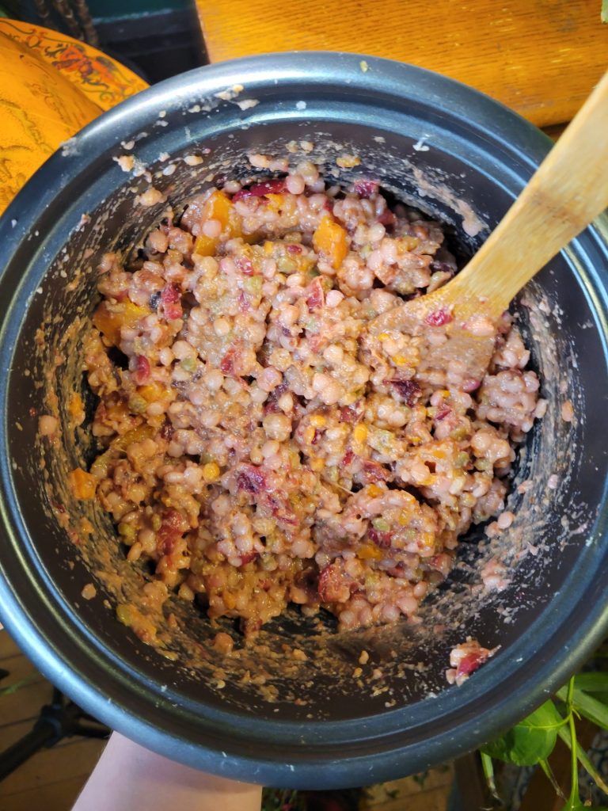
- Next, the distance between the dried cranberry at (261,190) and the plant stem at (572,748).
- 12.6 inches
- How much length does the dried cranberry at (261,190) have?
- 1.0 inches
